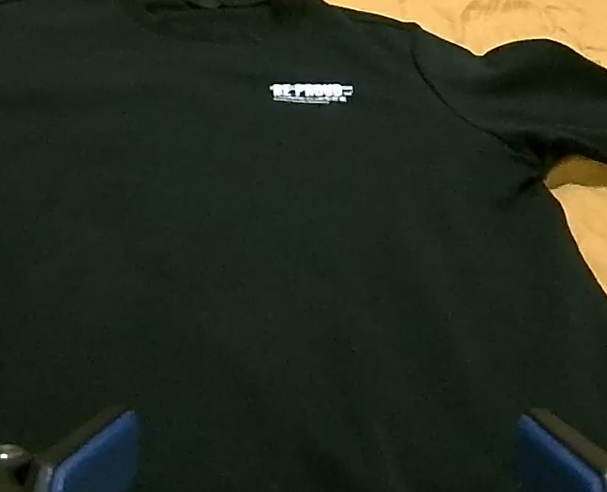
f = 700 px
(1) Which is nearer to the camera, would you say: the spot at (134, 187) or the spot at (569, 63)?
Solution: the spot at (134, 187)
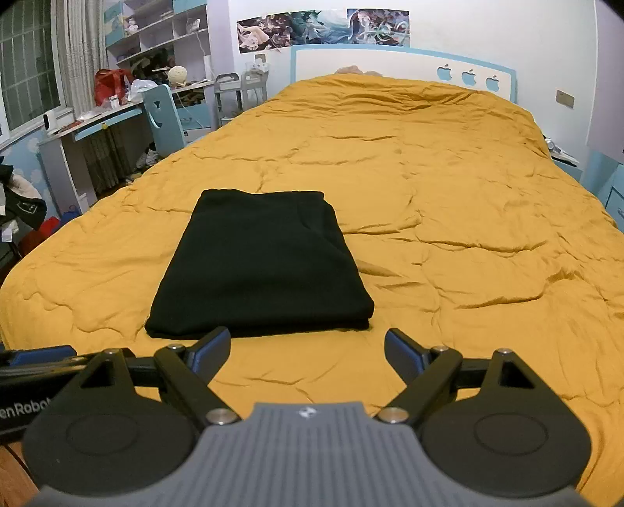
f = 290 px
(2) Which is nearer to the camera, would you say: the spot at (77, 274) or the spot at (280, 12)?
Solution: the spot at (77, 274)
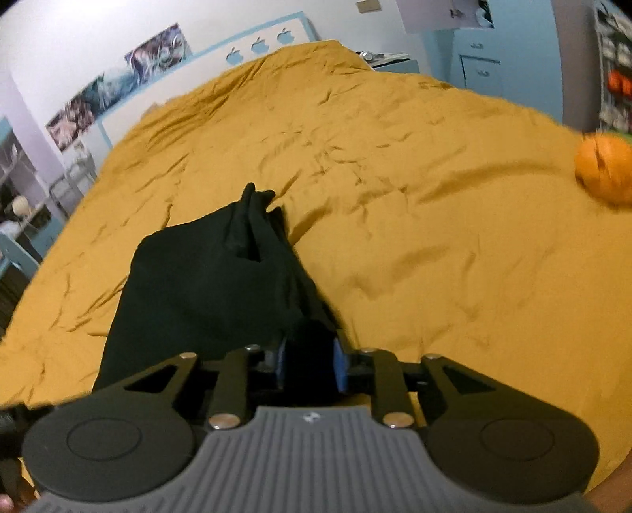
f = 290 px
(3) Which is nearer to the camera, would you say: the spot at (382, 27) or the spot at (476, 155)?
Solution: the spot at (476, 155)
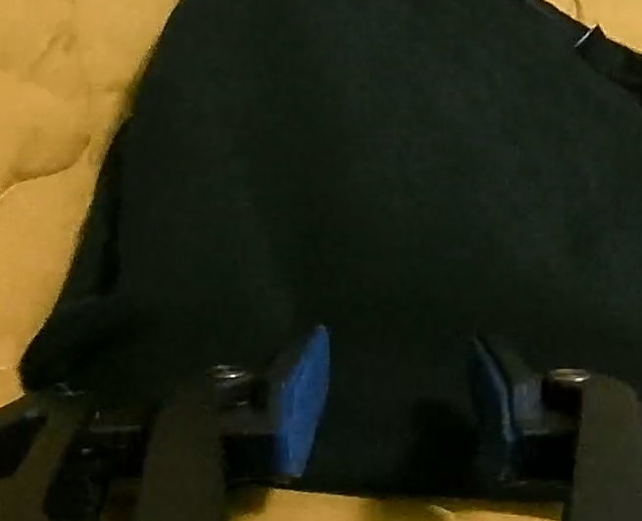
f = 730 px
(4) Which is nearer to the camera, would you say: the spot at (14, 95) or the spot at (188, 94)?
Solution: the spot at (14, 95)
